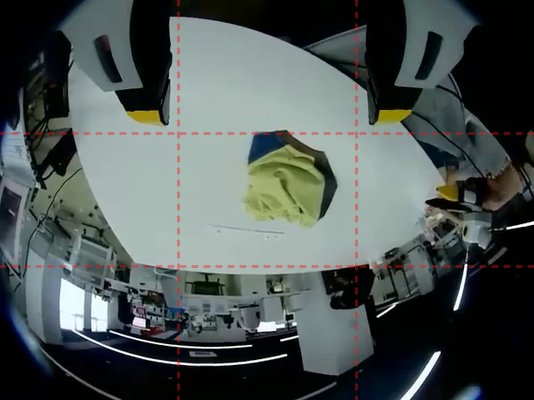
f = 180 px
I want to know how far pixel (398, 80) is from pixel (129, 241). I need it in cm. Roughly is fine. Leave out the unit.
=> 95
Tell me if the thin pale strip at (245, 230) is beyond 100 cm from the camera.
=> No.
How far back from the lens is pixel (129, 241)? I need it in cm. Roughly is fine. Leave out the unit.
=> 62
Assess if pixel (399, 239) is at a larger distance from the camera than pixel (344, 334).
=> No.
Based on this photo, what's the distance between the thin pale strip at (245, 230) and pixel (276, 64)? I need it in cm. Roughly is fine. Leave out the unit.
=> 55
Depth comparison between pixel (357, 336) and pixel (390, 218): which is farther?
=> pixel (357, 336)
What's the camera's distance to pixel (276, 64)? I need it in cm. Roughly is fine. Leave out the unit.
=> 23
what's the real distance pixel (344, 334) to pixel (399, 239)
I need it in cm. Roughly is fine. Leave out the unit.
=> 237
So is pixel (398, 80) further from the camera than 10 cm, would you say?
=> No.
